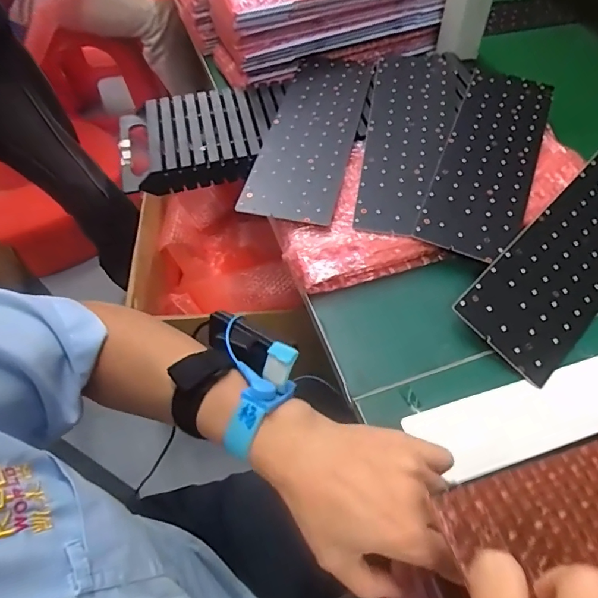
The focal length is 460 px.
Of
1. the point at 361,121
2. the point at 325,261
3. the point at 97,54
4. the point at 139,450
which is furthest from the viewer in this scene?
the point at 97,54

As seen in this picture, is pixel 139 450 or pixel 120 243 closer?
pixel 139 450

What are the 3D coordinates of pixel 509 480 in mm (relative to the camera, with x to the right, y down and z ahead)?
(119, 102, 260)

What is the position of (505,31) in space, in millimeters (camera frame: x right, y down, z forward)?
(317, -411, 708)

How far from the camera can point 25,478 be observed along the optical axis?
0.771 ft

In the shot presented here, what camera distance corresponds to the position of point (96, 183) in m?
1.006

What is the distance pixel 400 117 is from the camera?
51.8 centimetres

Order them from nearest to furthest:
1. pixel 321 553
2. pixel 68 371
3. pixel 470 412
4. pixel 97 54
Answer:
pixel 321 553, pixel 68 371, pixel 470 412, pixel 97 54

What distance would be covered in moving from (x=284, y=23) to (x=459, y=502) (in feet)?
1.797

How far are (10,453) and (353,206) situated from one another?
1.134 feet

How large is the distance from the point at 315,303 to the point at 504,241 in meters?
0.184

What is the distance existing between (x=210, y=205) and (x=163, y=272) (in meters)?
0.215

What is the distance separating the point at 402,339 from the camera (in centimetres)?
40.1

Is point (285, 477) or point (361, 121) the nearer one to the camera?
point (285, 477)

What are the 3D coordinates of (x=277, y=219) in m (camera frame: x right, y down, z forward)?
(-0.021, -0.077, 0.443)

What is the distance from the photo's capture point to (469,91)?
53.7 cm

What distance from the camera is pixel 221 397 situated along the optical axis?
310 mm

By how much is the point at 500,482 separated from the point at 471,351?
0.148m

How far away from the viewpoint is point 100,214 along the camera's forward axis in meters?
1.106

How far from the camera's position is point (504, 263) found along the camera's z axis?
1.338 ft

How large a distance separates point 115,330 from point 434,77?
0.467 meters

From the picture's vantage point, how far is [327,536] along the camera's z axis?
10.78 inches
